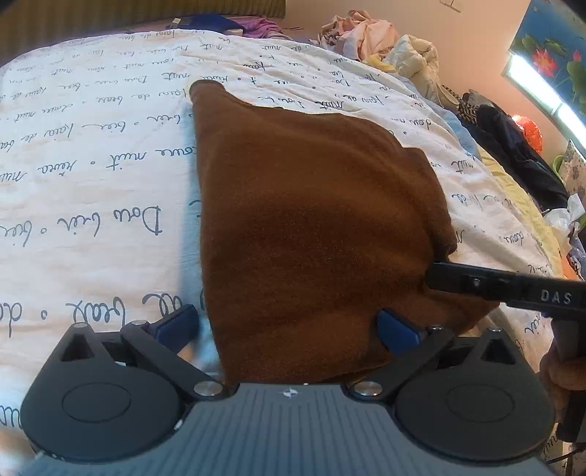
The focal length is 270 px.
| the white bedsheet located at <92, 165> z-depth (m) | 0.176 |
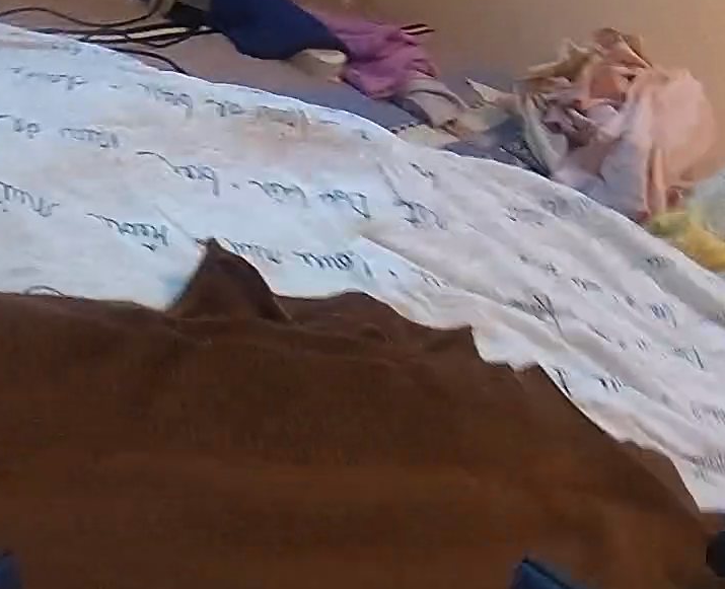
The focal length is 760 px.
| point <152, 338> z-depth (m) | 0.296 |
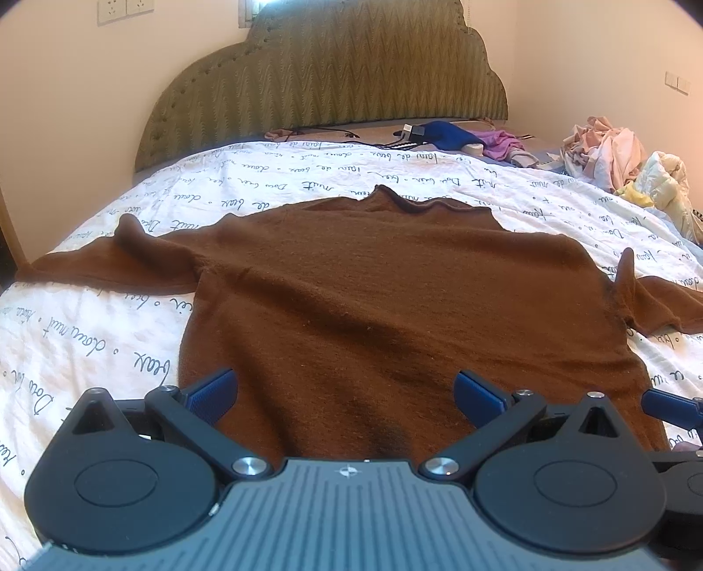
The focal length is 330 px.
| the green headboard located at <325, 75> z-depth (m) | 0.955 |
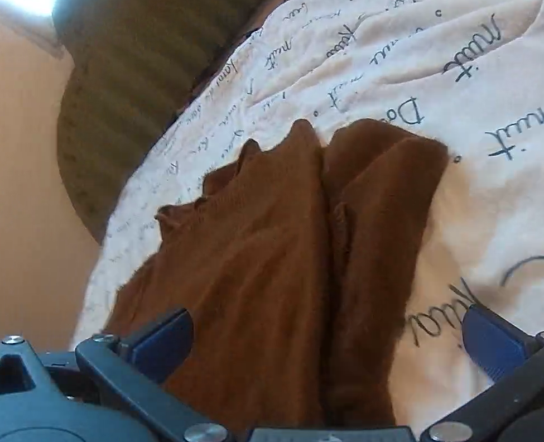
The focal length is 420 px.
| point <48, 154> z-depth (m) | 1.028 |
